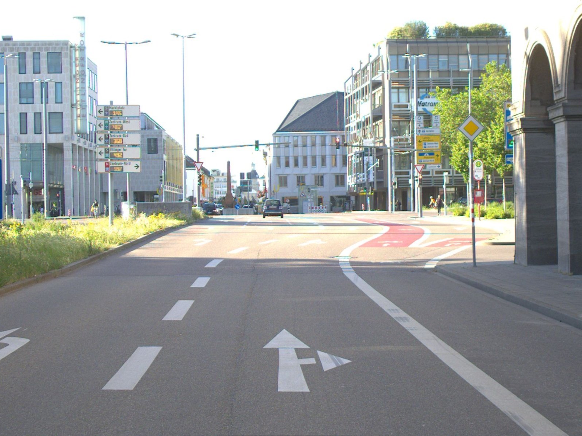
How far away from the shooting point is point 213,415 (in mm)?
8917

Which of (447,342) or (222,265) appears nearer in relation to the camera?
(447,342)

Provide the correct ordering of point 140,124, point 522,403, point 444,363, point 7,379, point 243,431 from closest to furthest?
point 243,431, point 522,403, point 7,379, point 444,363, point 140,124

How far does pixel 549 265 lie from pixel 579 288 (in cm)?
664

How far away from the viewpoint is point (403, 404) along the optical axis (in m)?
9.44

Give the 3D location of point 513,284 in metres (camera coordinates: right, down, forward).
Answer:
(3.75, 1.12, 21.06)

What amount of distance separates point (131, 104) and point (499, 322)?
122 ft

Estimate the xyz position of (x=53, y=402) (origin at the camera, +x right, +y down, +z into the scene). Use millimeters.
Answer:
(-1826, 1406, 9561)

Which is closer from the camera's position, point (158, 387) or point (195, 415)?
point (195, 415)

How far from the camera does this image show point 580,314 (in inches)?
620

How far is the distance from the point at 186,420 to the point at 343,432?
1153 millimetres

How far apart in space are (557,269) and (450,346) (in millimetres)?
11463

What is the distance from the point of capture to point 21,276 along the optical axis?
21.0m

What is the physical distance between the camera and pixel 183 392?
9875 mm

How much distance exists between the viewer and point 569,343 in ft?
44.2

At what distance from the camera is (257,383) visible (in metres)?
10.6

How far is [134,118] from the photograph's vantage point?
5126 centimetres

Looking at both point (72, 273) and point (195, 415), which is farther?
point (72, 273)

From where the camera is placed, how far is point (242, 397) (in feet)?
32.0

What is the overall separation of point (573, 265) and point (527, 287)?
305 centimetres

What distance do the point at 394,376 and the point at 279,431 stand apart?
2.90 m

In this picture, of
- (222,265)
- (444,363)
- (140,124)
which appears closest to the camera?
(444,363)

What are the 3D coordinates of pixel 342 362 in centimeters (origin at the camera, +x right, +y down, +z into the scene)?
(49, 137, 1195)
